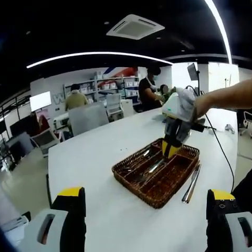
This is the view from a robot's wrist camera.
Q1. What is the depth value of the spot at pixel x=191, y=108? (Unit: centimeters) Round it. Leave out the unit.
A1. 21

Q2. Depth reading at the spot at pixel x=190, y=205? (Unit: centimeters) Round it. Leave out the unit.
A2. 24

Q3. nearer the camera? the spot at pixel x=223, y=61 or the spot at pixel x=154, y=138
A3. spot at pixel x=154, y=138

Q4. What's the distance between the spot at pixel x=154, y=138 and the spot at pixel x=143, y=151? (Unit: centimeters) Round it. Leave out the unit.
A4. 20

